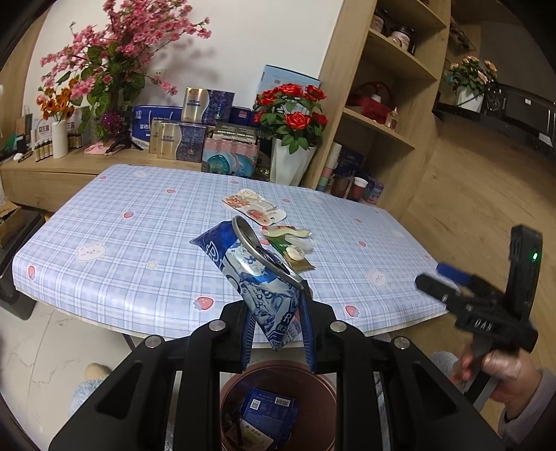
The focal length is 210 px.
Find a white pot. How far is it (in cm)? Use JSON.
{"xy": [288, 168], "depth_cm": 79.1}
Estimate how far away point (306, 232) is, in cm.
51.7
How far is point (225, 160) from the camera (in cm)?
72.2
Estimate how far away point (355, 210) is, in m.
0.80
